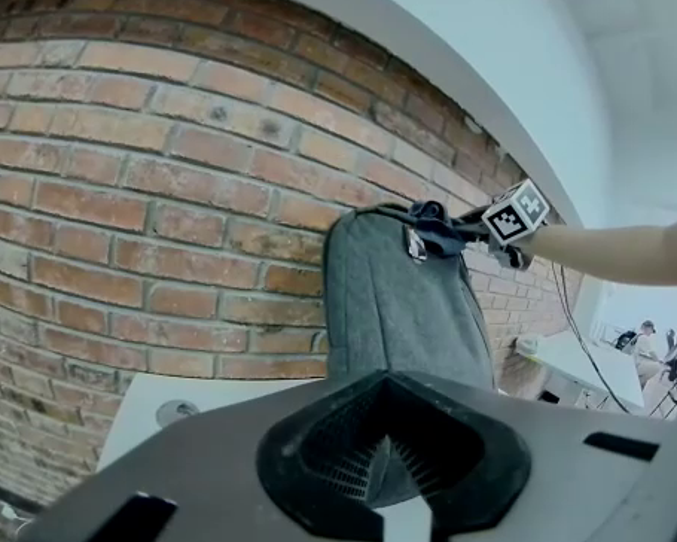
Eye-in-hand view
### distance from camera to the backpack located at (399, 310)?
around 26.8 cm

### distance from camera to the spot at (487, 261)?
around 59.7 cm

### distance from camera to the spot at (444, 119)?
around 42.7 cm

